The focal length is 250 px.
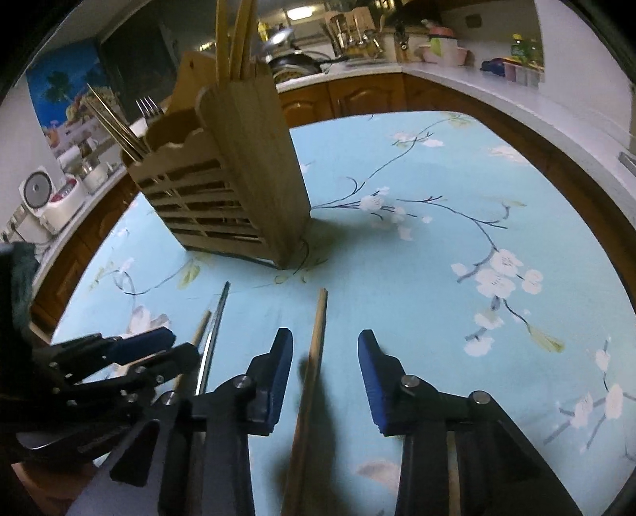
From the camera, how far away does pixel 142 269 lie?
9.69 inches

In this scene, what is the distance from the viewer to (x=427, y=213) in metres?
0.185

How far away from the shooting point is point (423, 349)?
12.1 cm

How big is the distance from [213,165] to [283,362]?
0.115 m

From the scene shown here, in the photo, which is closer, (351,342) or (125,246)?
(351,342)

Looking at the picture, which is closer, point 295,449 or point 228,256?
point 295,449

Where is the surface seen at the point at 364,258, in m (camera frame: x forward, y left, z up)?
(0.171, -0.029, 0.010)

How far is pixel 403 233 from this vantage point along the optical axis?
17.6 cm

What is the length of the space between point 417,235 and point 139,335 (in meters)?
0.211

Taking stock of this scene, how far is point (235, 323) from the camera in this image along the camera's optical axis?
0.534 ft

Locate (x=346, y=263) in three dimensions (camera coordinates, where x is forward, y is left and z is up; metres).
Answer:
(0.172, -0.016, 0.006)

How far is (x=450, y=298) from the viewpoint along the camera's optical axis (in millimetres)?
134

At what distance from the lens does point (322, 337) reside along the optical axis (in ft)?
0.461

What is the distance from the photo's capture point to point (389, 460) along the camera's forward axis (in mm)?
88

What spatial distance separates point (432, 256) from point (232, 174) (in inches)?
5.48

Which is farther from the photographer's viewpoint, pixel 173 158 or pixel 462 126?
pixel 462 126

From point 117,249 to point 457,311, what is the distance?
48.9 centimetres
